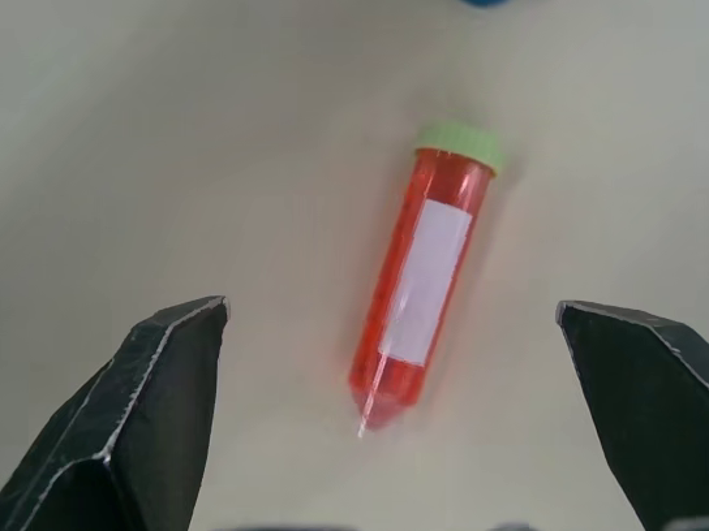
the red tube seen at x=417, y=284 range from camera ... 0.194 m.
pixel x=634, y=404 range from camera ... 0.079 m.
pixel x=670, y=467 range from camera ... 0.071 m.
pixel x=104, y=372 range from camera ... 0.068 m.
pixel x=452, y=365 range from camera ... 0.210 m.
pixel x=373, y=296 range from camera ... 0.212 m.
